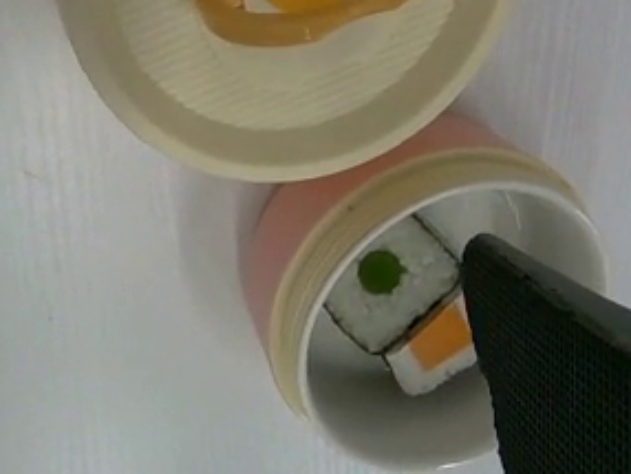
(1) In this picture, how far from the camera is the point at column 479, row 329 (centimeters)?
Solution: The point at column 479, row 329 has a depth from the camera of 14.7 centimetres.
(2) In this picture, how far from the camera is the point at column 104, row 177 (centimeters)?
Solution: The point at column 104, row 177 has a depth from the camera of 27.6 centimetres.
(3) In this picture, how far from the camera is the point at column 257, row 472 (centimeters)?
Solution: The point at column 257, row 472 has a depth from the camera of 36.2 centimetres.
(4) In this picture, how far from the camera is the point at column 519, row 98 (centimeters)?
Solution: The point at column 519, row 98 has a depth from the camera of 31.5 centimetres.
